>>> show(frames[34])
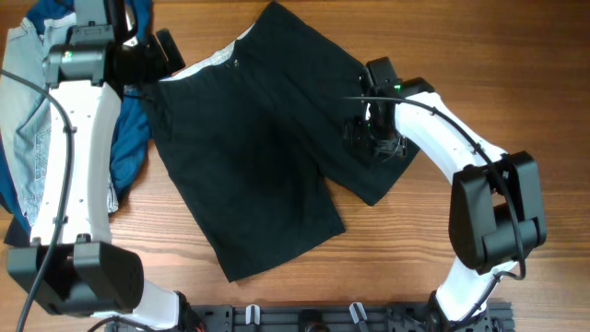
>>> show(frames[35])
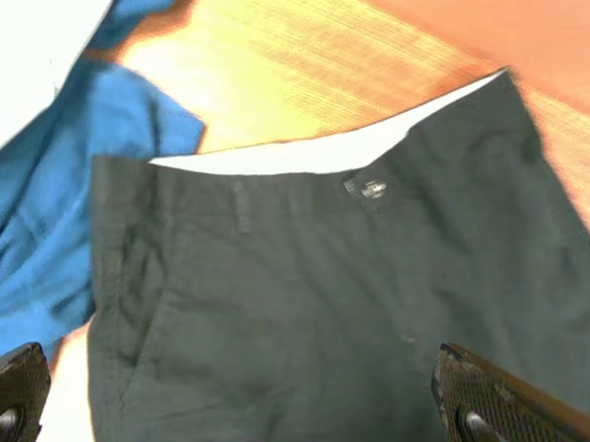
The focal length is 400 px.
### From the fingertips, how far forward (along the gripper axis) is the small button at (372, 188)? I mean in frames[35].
27.4 cm.

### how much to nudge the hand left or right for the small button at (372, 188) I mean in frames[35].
11.9 cm to the right.

